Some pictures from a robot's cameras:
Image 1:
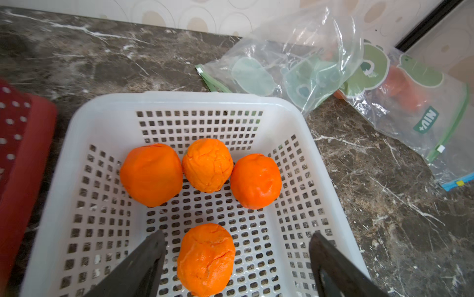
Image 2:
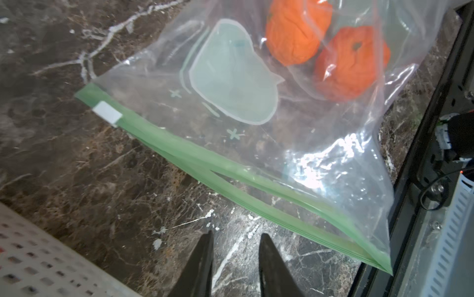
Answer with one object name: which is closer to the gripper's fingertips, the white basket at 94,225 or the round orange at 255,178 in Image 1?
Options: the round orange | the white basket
the round orange
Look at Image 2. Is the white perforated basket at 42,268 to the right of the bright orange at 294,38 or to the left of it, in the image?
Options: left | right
left
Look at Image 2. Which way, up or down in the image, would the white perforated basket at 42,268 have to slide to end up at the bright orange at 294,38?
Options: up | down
up
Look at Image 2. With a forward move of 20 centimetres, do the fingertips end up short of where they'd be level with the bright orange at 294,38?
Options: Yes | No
No
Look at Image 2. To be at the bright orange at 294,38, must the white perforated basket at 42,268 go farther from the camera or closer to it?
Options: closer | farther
farther
